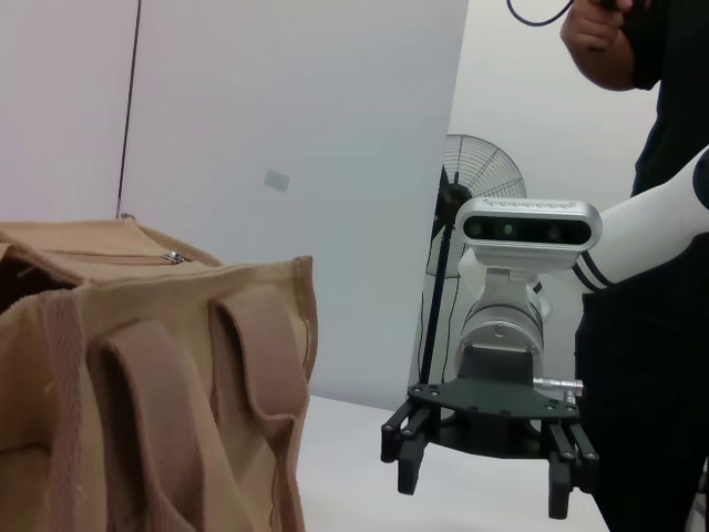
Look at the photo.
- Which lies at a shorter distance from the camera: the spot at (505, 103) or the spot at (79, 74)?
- the spot at (79, 74)
